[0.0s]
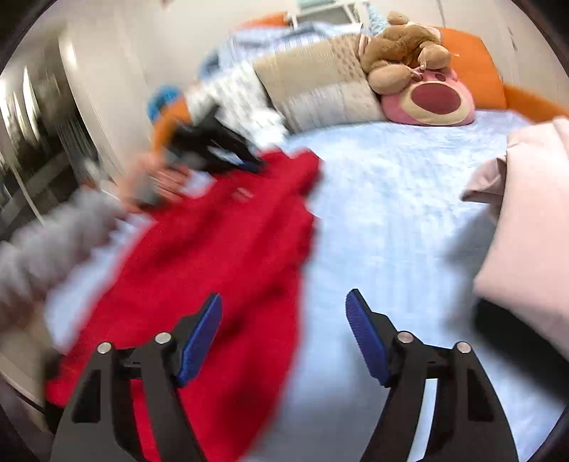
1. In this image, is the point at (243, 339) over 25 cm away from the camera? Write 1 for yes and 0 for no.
0
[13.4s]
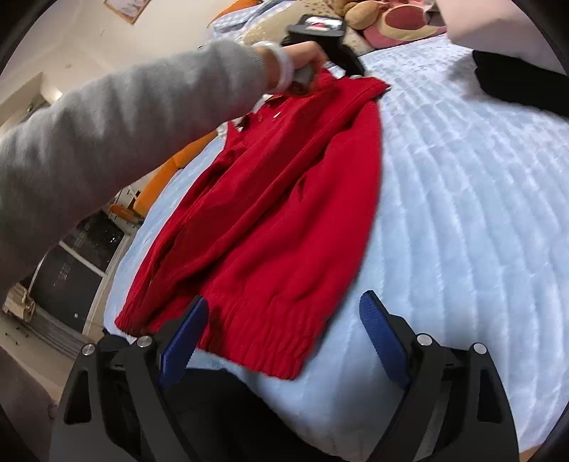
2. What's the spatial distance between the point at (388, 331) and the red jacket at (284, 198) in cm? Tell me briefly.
~14.8 cm
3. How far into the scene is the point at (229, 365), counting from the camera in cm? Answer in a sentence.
I'd estimate 13.7 cm.
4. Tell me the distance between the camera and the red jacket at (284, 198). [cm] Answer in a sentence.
It's about 19.7 cm away.
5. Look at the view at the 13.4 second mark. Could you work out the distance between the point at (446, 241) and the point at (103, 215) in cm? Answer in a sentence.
I get 326.7 cm.
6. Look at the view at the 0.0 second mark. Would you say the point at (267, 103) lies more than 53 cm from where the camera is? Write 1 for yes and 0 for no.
1
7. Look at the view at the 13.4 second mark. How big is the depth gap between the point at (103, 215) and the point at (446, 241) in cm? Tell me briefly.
Looks like 206.8 cm.
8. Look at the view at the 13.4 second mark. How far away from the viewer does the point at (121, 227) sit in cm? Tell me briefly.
231.9 cm or so.
